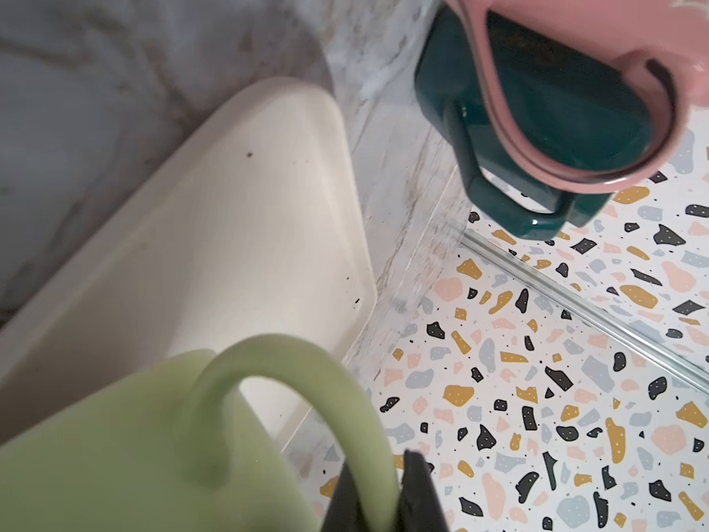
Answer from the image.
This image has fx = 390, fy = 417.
So which is further, pixel (396, 394) or pixel (486, 195)? -> pixel (396, 394)
camera distance: pixel (565, 128) less than pixel (396, 68)? -> yes
What's the straight distance from pixel (383, 77) over to pixel (666, 25)? -> approx. 11.1 centimetres
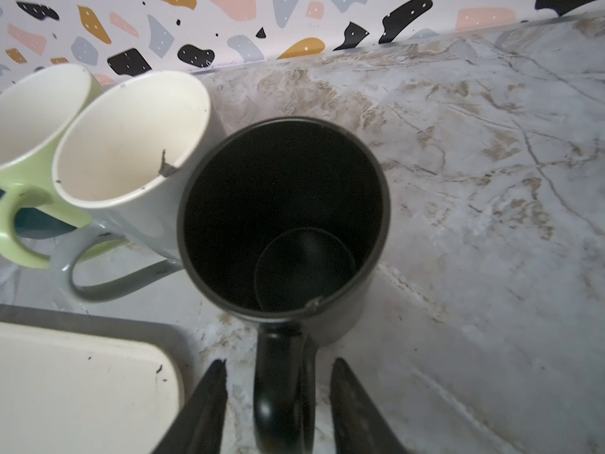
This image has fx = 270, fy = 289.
So which is further, pixel (322, 62) or pixel (61, 444)? -> pixel (322, 62)
camera distance: pixel (109, 420) less than pixel (281, 416)? -> no
What's the straight distance from pixel (109, 420) over to pixel (281, 416)? -> approx. 14.5 centimetres
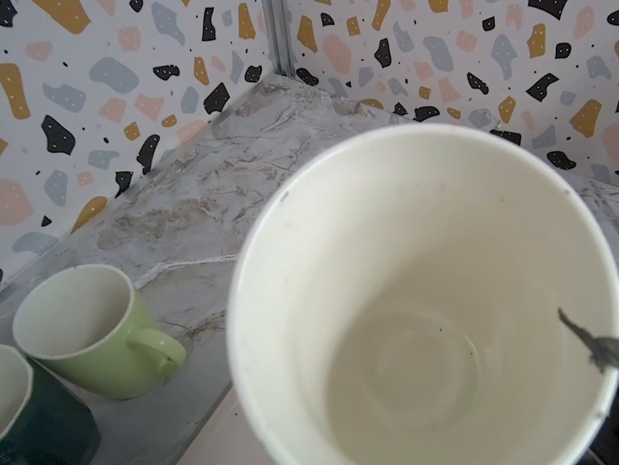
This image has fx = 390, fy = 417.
So which is further, pixel (204, 453) or pixel (245, 165)? -> pixel (245, 165)
camera distance: pixel (535, 168) less than the light green mug @ (93, 327)? -> yes
What's the straight distance from the light green mug @ (93, 327) over to pixel (11, 353)? -> approx. 8.0 centimetres
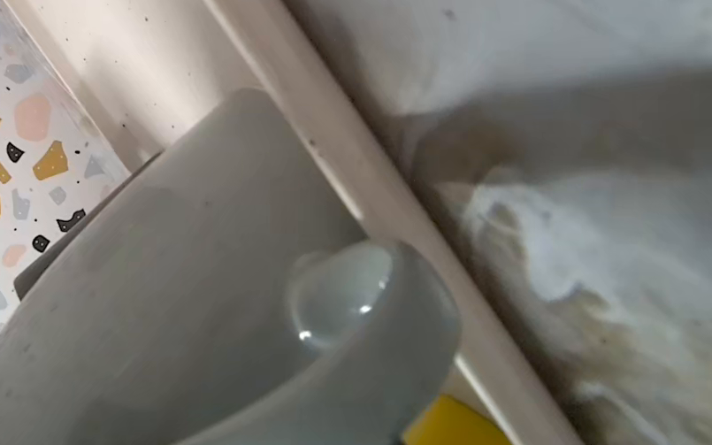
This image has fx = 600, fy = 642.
So which is further, pixel (641, 94) or pixel (406, 138)? -> pixel (406, 138)
What's the straight distance from pixel (542, 168) over to pixel (708, 160)? -> approx. 2.2 centimetres
